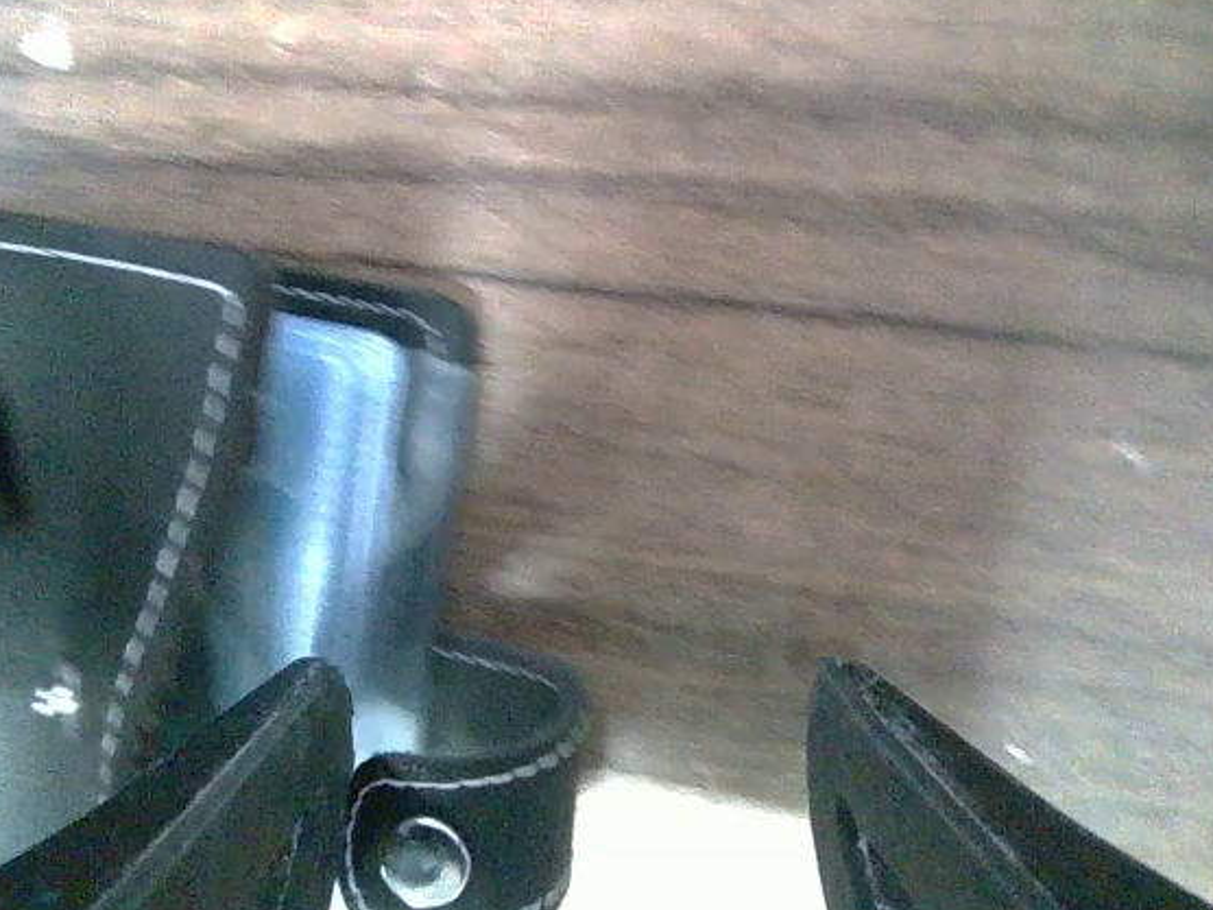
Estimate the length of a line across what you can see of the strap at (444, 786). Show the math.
True size ~ 2.5 cm
Edges: (353, 776), (574, 802)
Apparent size = sqrt((574 - 353)**2 + (802 - 776)**2) = 223 px
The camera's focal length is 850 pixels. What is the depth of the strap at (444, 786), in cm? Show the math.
Distance from the camera = focal length * true size / apparent size = 850 * 2.5 / 223 = 9.5 cm
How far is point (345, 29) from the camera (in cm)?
9.7
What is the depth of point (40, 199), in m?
0.107
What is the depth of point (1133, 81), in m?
0.084
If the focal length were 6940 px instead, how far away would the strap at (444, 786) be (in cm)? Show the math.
Distance from the camera = focal length * true size / apparent size = 6940 * 2.5 / 223 = 77.8 cm
